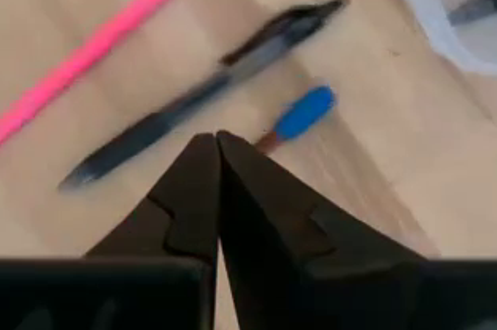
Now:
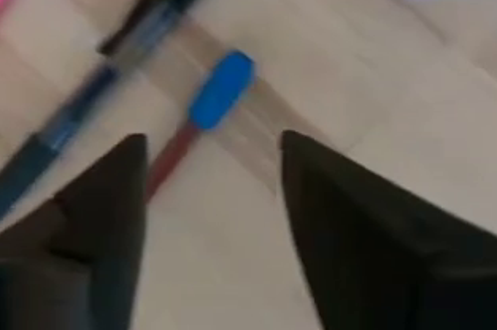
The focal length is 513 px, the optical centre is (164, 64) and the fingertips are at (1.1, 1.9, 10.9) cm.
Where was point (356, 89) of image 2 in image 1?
[409, 137]
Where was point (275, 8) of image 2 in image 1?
[359, 61]
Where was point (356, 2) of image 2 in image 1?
[425, 70]
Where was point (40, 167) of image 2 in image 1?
[154, 137]
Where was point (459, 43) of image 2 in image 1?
out of view
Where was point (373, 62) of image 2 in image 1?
[428, 120]
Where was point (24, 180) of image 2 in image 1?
[138, 145]
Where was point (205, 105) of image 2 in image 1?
[289, 122]
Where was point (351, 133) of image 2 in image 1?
[399, 171]
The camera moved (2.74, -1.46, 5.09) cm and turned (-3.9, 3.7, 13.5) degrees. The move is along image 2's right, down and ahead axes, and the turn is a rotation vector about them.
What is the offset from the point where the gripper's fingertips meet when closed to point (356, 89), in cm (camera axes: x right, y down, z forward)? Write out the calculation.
Match in image 1: (409, 137)
Lens distortion: small
With the camera's turn undone = (409, 137) rotated by (3.9, -3.7, -13.5) degrees = (375, 47)
Shift in y = 47 − 89 = -42 px
Pixels from centre = 47 − 64 = -17 px
Depth = (focal length × move down − pixels from centre × move ahead) / shift = (513 × (-1.46) − (-17) × 5.09) / (-42) = (-748.98 − (-86.53)) / (-42) = -662.45 / (-42) = 15.8 cm
Right of the camera = (x − centre x) × depth / focal length = (356 − 164) × 15.8 / 513 = 5.9 cm
Down from the camera = (y − centre y) × depth / focal length = (89 − 64) × 15.8 / 513 = 0.8 cm
Offset = (right, down, depth) − fingertips = (5.9, 0.8, 15.8) − (1.1, 1.9, 10.9) = (4.8, -1.1, 4.9) cm
Between the fingers? no
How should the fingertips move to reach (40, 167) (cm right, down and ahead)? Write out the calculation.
Match in image 1: (154, 137)
Lens distortion: small
With the camera's turn undone = (154, 137) rotated by (3.9, -3.7, -13.5) degrees = (134, 106)
Shift in x = 134 − 40 = 94 px
Pixels from centre = 134 − 164 = -30 px
Depth = (focal length × move right − pixels from centre × move ahead) / shift = (513 × 2.74 − (-30) × 5.09) / 94 = (1405.62 − (-152.7)) / 94 = 1558.32 / 94 = 16.6 cm
Right of the camera = (x − centre x) × depth / focal length = (40 − 164) × 16.6 / 513 = -4.0 cm
Down from the camera = (y − centre y) × depth / focal length = (167 − 64) × 16.6 / 513 = 3.3 cm
Offset = (right, down, depth) − fingertips = (-4.0, 3.3, 16.6) − (1.1, 1.9, 10.9) = (-5.1, 1.4, 5.7) cm
Between the fingers? no
